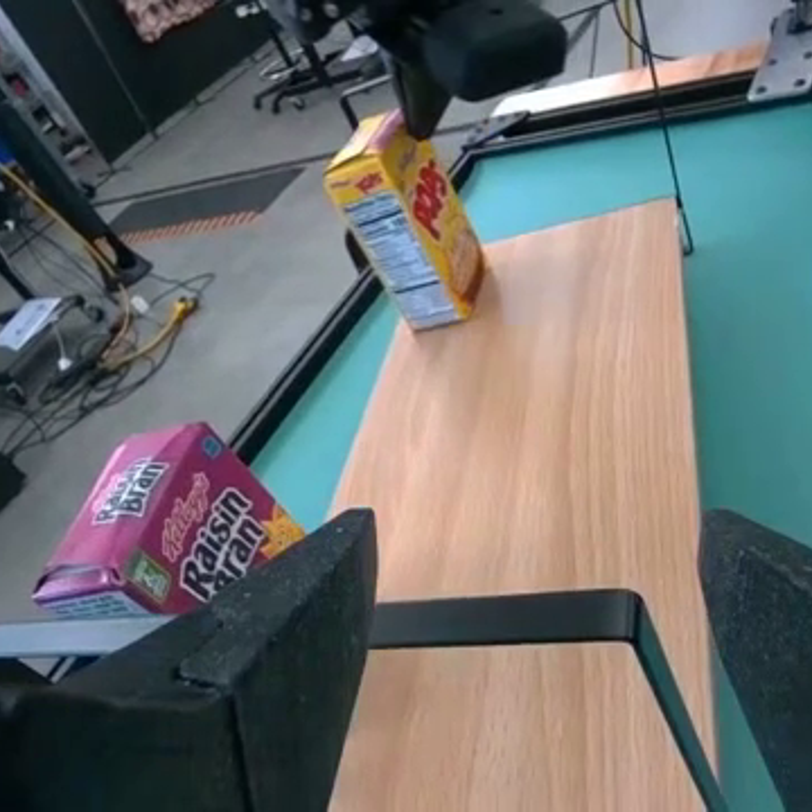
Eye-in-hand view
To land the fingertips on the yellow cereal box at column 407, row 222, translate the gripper 5.1 cm left, 1.4 cm up and 34.9 cm forward.
